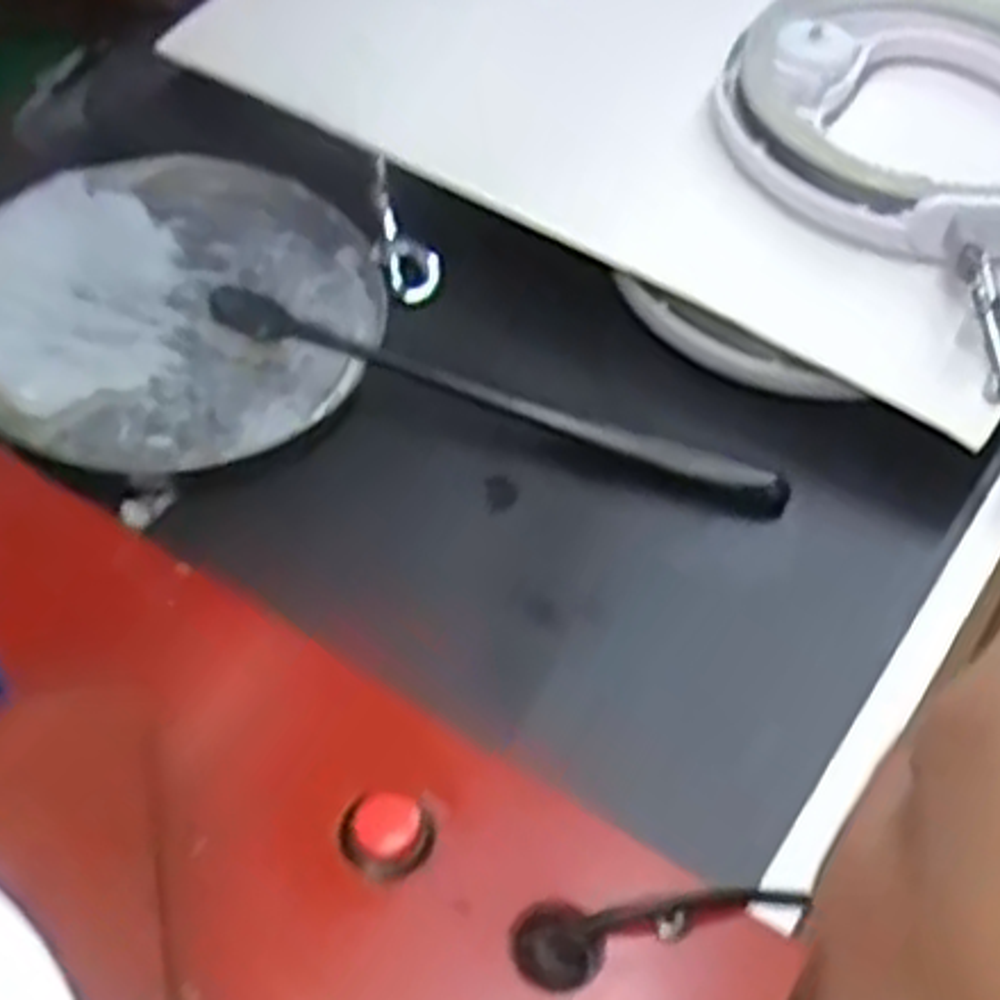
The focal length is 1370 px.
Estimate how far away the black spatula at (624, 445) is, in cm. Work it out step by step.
Endpoints: (208, 302), (786, 503)
Actual size ≈ 17.5 cm
Size in the image = √((786 - 208)² + (503 - 302)²) = 612 px
Depth = focal length × actual size / size in the image = 1370 × 17.5 / 612 = 39.2 cm
